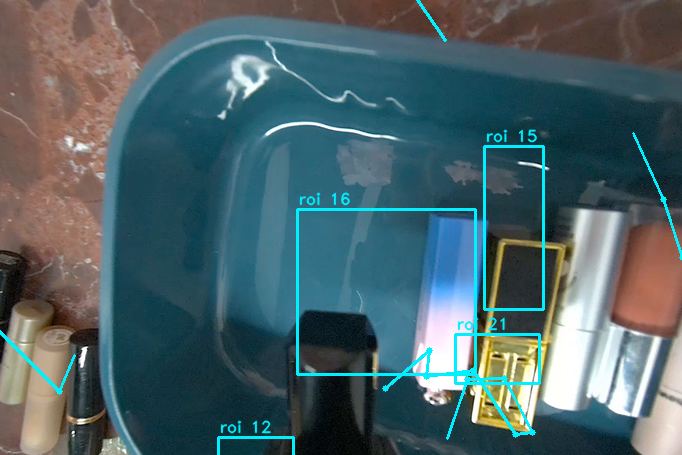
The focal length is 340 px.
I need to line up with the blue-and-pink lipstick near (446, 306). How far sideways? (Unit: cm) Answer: right 4.9
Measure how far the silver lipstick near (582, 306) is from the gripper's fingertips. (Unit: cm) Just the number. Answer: 10.6
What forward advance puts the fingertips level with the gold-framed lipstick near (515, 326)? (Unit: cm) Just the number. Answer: 4.7
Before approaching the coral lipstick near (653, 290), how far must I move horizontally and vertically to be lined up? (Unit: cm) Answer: right 11.9, then up 2.0
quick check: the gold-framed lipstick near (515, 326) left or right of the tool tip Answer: right
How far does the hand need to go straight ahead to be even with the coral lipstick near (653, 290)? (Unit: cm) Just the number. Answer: 4.5
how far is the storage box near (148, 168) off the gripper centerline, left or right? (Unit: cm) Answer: left 6.5
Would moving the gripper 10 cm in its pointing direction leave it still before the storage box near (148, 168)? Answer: Nope
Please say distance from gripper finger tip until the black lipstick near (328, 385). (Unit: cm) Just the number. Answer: 3.7
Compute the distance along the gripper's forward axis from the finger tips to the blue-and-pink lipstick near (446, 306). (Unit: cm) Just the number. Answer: 5.6
